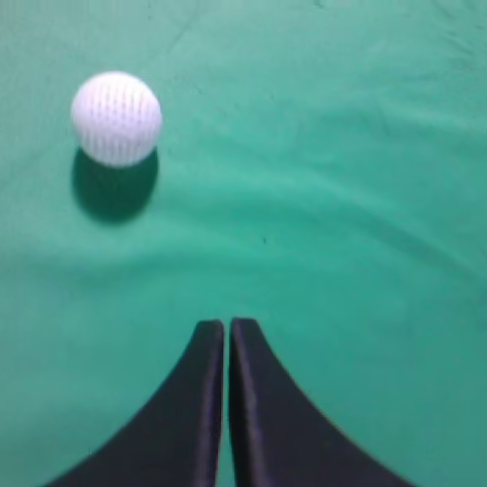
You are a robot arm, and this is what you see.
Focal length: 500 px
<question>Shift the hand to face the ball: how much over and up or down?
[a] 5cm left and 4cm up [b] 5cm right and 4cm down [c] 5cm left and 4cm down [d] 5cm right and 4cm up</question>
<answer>[a] 5cm left and 4cm up</answer>
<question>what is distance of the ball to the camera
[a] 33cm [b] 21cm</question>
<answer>[b] 21cm</answer>
